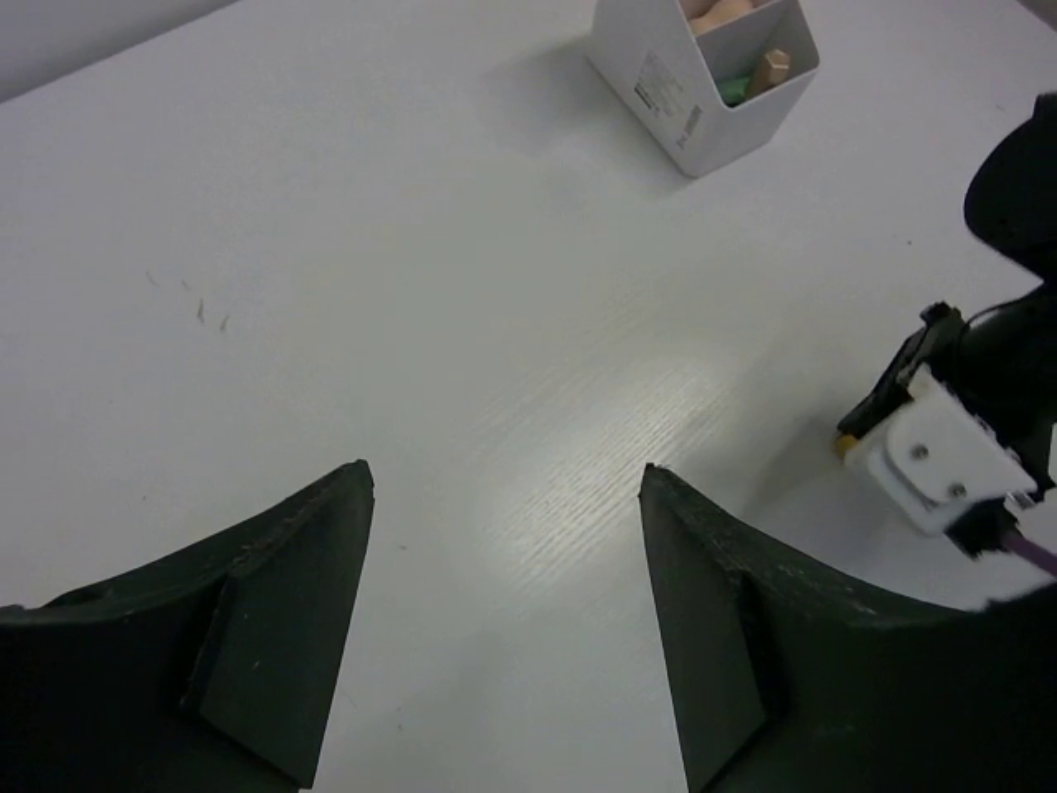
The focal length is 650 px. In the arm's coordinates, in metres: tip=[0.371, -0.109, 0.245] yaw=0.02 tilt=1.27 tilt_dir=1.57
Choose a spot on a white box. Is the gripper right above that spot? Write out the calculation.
White box: pixel (666, 73)
Going straight down, the gripper lands at: (493, 593)
Gap right in the picture ≈ 0.113 m
Gap up in the picture ≈ 0.342 m
Picture right, in the arm's axes = (cos(yaw), sin(yaw)) = (cos(0.02), sin(0.02)) = (1.000, 0.020)
Picture up, in the arm's axes = (-sin(yaw), cos(yaw)) = (-0.020, 1.000)
Move = gap right * picture right + gap up * picture up = 0.113 * (1.000, 0.020) + 0.342 * (-0.020, 1.000) = (0.106, 0.344) m
Target = tip + move = (0.371, -0.109) + (0.106, 0.344) = (0.477, 0.235) m
Distance to move = sqrt(0.106^2 + 0.344^2) = 0.360 m
Lined up (within 0.02 m)? 0.360 >= 0.02, so no
